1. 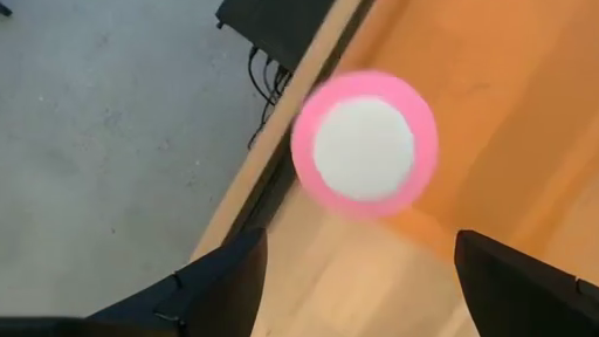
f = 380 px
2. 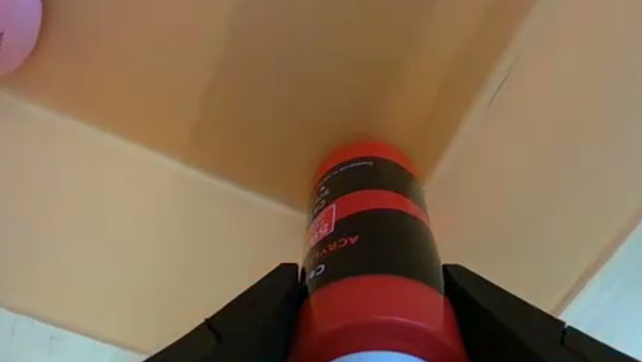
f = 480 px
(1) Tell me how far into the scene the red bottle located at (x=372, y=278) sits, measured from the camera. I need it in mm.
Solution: 82
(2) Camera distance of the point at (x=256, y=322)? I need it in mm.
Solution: 74
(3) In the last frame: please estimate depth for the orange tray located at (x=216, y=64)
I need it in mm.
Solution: 132
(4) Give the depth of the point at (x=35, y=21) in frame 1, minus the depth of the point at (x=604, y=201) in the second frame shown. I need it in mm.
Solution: 1098
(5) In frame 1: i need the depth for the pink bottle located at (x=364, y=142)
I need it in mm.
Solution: 99
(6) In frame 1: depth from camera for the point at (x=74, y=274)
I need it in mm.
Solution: 1298
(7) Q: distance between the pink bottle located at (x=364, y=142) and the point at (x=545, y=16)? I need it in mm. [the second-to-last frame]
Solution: 211
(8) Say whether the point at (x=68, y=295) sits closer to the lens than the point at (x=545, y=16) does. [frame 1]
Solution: No.
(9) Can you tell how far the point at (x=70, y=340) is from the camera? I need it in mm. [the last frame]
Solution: 177
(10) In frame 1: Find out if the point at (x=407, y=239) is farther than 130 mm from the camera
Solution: Yes.
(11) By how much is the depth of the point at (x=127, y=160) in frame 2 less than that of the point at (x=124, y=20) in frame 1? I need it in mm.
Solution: 1045
